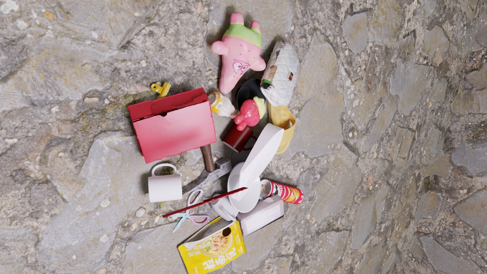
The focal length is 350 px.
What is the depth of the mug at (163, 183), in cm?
101.2
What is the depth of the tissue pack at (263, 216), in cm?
127.6
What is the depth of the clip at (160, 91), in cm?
95.1
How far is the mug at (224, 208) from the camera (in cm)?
118.9
